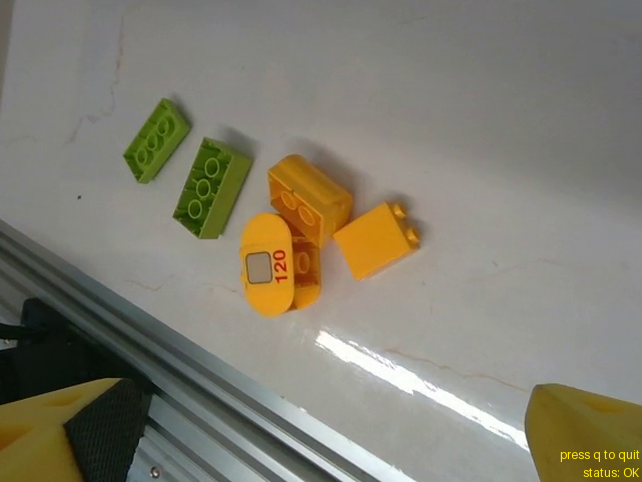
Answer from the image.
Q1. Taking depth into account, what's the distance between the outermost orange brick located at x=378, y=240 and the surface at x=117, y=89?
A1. 0.287 metres

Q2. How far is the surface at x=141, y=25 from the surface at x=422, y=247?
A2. 0.304 metres

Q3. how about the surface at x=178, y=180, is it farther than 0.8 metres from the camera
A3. no

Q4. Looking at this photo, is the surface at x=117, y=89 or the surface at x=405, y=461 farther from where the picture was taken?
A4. the surface at x=117, y=89

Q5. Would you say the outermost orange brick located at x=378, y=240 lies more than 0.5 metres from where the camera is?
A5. no

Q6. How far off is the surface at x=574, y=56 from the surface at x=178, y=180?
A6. 0.276 metres

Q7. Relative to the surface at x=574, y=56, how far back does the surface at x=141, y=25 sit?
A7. 0.159 metres

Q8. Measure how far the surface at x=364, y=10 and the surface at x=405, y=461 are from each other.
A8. 0.271 metres

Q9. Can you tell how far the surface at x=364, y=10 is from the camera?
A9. 0.261 metres

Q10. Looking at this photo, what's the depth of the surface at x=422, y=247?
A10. 0.244 metres

